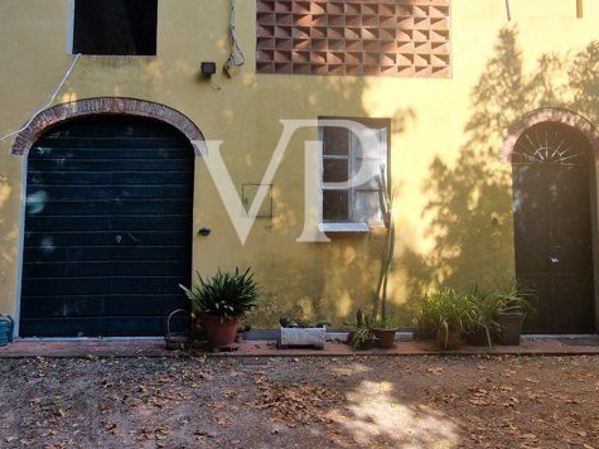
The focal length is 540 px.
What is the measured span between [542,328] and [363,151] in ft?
11.2

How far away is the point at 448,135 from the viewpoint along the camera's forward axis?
7.23 metres

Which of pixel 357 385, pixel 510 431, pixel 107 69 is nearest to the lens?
pixel 510 431

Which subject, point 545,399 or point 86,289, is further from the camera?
point 86,289

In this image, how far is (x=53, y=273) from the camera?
675 centimetres

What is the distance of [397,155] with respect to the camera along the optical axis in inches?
281

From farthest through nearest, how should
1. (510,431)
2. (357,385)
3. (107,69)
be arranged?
(107,69) > (357,385) > (510,431)

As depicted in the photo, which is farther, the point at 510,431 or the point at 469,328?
the point at 469,328

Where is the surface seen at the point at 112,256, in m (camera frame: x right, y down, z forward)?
(-2.38, 0.37, 6.83)

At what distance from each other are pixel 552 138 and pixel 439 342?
3.35 m

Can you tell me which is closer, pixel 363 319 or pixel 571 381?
pixel 571 381

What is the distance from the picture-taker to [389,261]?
279 inches

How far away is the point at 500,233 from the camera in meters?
7.26

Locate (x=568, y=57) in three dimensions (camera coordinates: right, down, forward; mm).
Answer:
(3693, -2337, 7341)

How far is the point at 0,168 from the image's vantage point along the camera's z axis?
258 inches

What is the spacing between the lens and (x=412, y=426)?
4402mm

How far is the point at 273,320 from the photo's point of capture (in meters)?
6.93

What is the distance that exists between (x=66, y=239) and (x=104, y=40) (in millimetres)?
3042

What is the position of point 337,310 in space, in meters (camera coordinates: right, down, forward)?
(0.48, 1.07, 7.05)

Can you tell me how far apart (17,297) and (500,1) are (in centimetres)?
742

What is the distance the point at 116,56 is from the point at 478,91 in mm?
4851

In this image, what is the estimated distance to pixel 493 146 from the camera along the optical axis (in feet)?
23.9

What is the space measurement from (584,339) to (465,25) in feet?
14.7
